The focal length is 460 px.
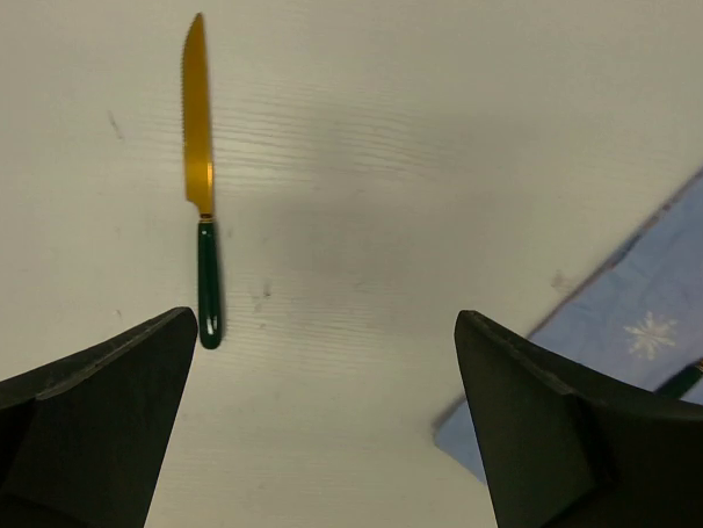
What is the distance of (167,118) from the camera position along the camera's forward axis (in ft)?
0.85

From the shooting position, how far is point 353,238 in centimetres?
28.2

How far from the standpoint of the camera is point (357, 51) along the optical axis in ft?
0.84

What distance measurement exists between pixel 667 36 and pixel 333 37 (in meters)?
0.19

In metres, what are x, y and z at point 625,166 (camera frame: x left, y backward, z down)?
(-0.169, -0.281, -0.060)

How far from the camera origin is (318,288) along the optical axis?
28.8 cm

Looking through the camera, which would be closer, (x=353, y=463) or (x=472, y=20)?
(x=472, y=20)

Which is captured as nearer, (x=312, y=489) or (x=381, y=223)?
(x=381, y=223)

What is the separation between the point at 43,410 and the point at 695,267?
1.171ft

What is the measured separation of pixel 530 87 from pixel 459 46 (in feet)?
0.16

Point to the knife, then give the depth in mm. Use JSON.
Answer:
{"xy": [198, 167], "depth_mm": 263}

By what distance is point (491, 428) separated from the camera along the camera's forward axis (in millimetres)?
115

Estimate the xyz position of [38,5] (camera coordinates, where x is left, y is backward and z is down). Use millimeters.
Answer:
(170, -241, -141)

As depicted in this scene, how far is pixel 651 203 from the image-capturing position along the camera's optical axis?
28.7 centimetres

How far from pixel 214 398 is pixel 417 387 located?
137mm

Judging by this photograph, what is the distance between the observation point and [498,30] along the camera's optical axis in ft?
0.85

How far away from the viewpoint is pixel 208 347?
28.5 centimetres

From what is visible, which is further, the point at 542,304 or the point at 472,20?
the point at 542,304
